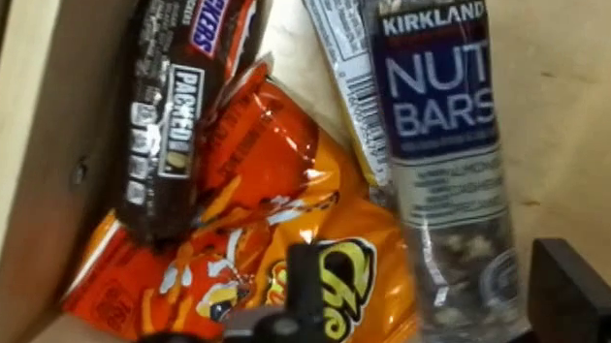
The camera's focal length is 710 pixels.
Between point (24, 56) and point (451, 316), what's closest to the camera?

Point (24, 56).

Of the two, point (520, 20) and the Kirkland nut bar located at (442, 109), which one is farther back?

Point (520, 20).

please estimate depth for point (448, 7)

20.2 cm.

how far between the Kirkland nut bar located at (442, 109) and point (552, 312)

7.6 cm.

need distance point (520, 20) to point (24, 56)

15.9 cm.

